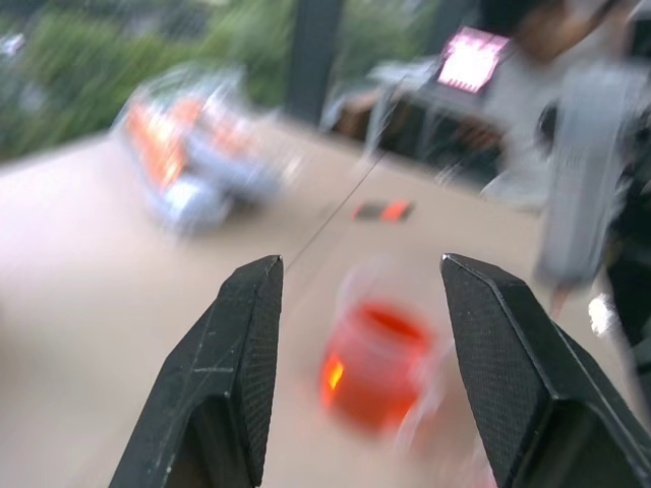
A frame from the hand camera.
Input: Is the point at (590, 108) at a shallower depth than the point at (224, 362)?
Output: No
Input: Which is closer: the point at (242, 319), the point at (215, 220)?
Output: The point at (242, 319)
Input: Could you check if the point at (301, 266) is closer to the camera than 30cm?
Output: No
Input: For the point at (149, 227) and the point at (327, 421), which is farther from the camera?
Output: The point at (149, 227)
Input: how far apart the point at (149, 227) and the point at (242, 319)
[centimetres]
Output: Approx. 39.8cm
